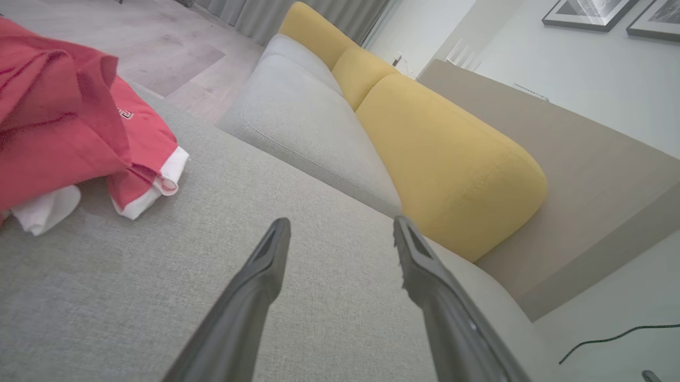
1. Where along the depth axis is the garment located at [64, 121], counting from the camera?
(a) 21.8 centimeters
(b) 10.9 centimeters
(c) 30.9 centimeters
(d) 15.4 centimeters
d
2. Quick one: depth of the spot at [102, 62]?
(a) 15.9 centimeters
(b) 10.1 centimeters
a
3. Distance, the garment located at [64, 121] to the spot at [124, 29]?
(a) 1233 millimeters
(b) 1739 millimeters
b
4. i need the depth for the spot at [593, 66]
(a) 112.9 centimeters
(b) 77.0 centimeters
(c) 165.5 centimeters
a
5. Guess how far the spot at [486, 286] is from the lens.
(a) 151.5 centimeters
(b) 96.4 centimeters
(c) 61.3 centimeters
c
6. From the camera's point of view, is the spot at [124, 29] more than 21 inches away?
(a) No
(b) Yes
b
